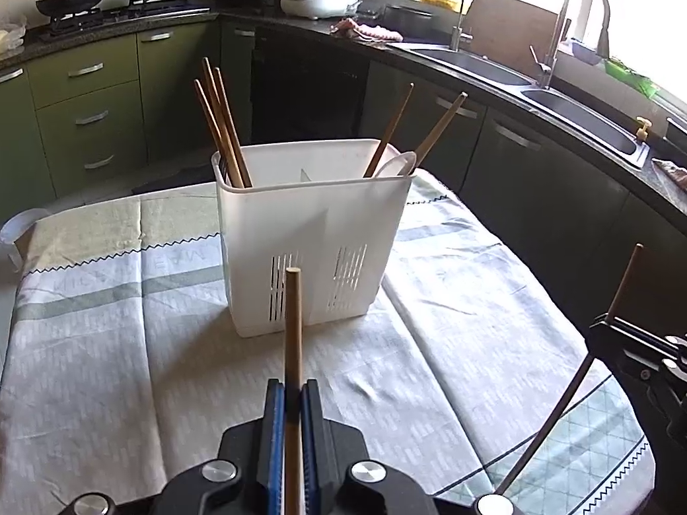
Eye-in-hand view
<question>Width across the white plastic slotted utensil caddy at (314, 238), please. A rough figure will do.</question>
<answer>Roughly 14 cm.</answer>
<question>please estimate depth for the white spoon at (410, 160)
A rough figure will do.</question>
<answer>Roughly 28 cm.</answer>
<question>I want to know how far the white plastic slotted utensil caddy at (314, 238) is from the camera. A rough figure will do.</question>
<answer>Roughly 30 cm.</answer>
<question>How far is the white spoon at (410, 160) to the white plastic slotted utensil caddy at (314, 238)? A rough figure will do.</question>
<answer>Roughly 9 cm.</answer>
